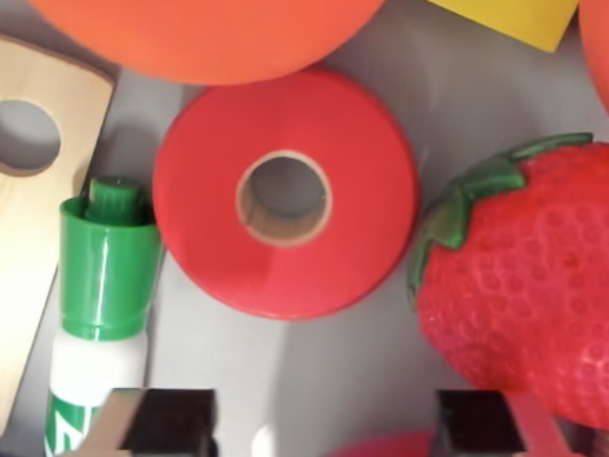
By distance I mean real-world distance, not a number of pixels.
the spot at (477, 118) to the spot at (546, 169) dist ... 1 inch
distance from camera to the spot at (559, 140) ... 4 inches
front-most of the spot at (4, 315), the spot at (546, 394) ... the spot at (546, 394)
